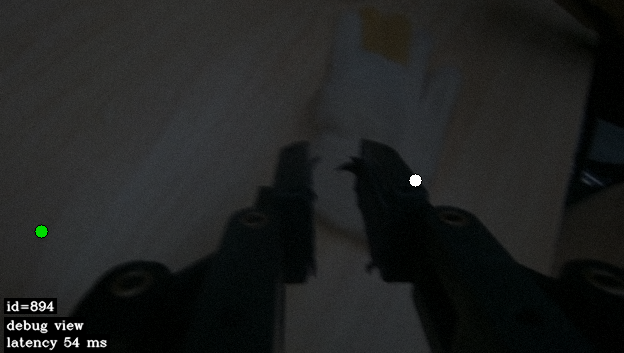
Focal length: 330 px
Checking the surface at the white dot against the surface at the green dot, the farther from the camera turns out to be the surface at the green dot.
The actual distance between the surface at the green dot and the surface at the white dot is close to 7.0 inches.
